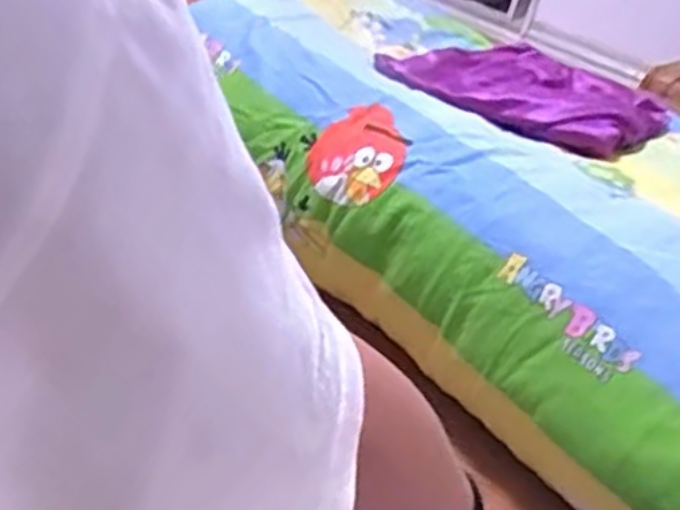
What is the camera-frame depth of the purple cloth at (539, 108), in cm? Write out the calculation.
Edges: (377, 53), (626, 153)
Real size across the view ≈ 31.2 cm
Size in pixels = √((626 - 377)² + (153 - 53)²) = 268 px
Focal length ≈ 810 px
Depth = focal length · real size / size in pixels = 810 · 31.2 / 268 = 94.3 cm
